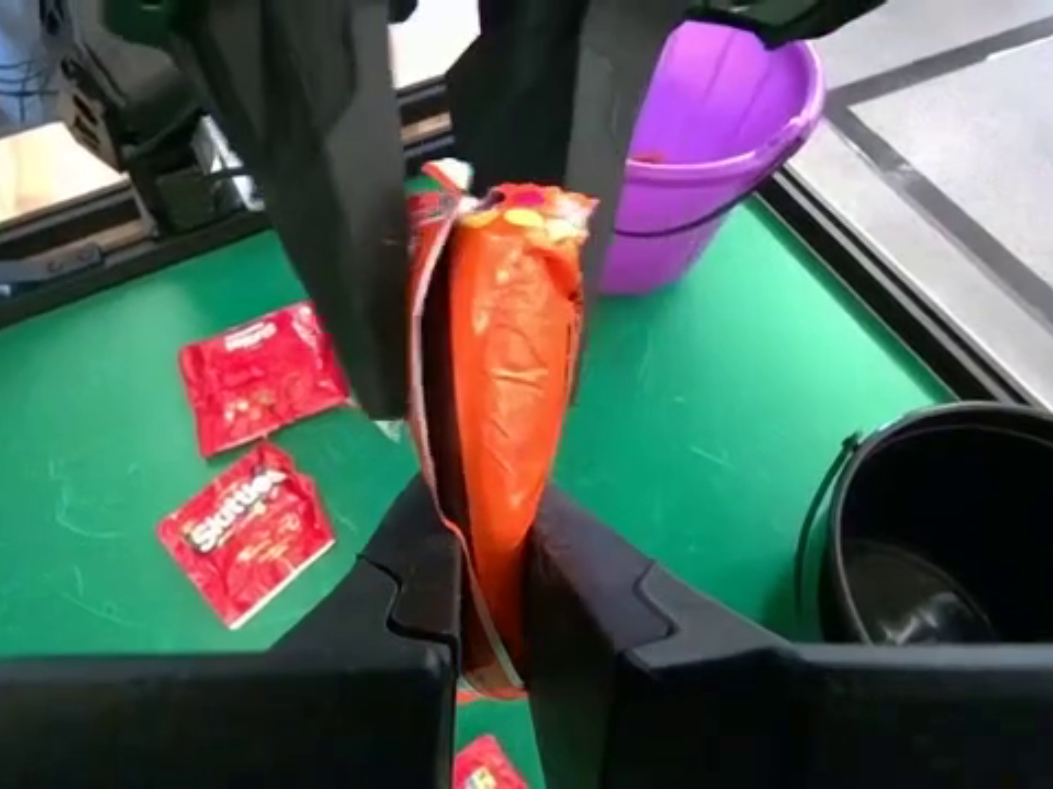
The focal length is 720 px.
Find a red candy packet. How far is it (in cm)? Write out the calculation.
Pixel: (246, 535)
Edge pixels: (191, 581), (312, 484)
Size in pixels = √((312 − 191)² + (581 − 484)²) = 155 px
True size ≈ 7.8 cm
Depth = focal length × true size / size in pixels = 720 × 7.8 / 155 = 36.2 cm
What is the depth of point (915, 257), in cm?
151.8
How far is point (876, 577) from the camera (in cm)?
34.6
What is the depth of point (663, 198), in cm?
33.6
